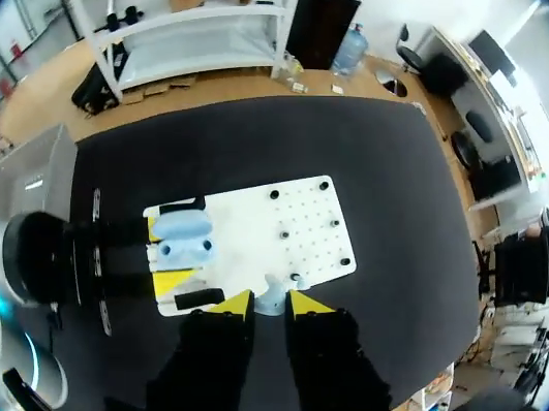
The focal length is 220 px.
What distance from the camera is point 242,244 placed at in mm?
295

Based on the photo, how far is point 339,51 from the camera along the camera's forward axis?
50.92 inches

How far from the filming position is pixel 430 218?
36.7 cm

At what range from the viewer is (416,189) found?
1.247 ft

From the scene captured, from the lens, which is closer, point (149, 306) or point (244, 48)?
point (149, 306)

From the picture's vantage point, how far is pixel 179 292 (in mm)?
261

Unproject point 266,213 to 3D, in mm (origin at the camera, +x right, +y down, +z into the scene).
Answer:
(-12, 11, 313)

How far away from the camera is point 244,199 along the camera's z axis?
31.4cm

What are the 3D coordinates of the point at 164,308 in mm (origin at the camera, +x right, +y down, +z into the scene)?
(-152, 141, 251)

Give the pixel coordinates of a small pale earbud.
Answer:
(270, 302)

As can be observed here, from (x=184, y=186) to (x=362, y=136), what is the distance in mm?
336

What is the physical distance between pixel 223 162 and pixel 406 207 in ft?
1.113

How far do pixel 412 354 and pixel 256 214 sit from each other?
395mm

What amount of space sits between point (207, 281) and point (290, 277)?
114mm

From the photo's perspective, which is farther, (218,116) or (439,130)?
(439,130)

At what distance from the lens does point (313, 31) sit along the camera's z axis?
1.109m

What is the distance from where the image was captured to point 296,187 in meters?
0.331
